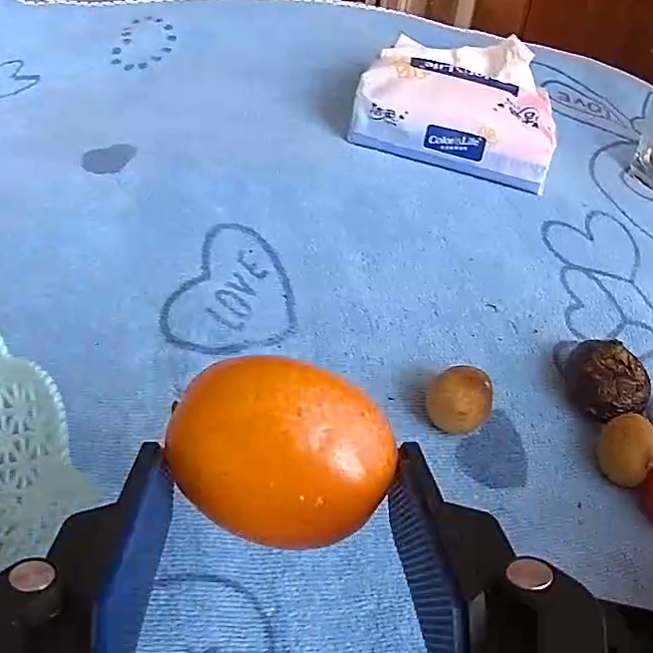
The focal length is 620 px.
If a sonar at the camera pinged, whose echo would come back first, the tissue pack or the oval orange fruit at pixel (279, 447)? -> the oval orange fruit
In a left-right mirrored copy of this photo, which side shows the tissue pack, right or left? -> left
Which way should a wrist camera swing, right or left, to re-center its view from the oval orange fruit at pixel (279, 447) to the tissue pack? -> right
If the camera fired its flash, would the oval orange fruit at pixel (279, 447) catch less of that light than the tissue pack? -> no
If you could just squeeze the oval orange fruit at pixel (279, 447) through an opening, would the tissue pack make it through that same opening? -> no
